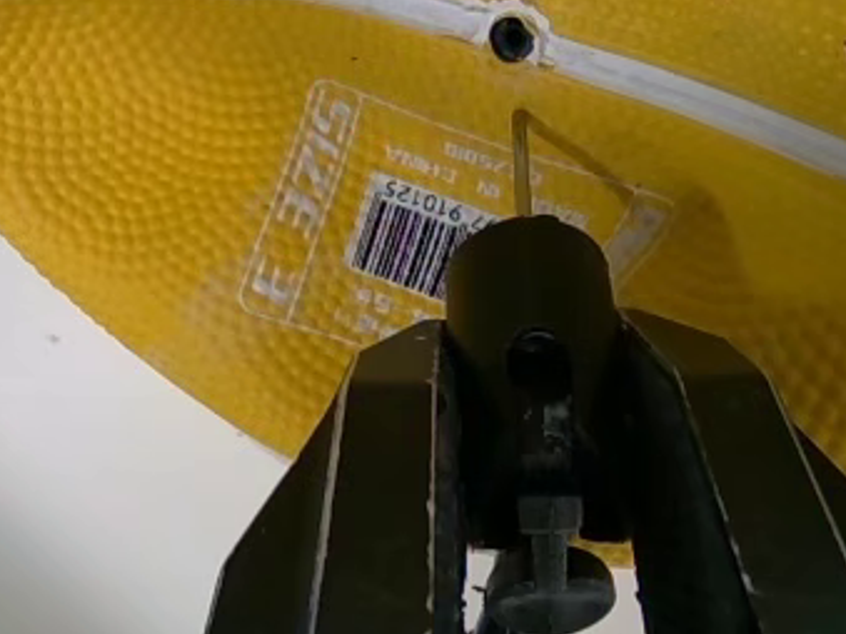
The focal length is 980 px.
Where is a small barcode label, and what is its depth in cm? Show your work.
Location: (410, 233)
Opposite edges: (401, 287), (435, 193)
Span in the image = sqrt((435 - 401)^2 + (287 - 193)^2) = 100 px
Physical span: about 1.3 cm
Distance = focal length * physical span / span in the image = 980 * 1.3 / 100 = 12.7 cm
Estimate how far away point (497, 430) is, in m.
0.092
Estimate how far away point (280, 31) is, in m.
0.123
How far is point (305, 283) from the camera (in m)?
0.126
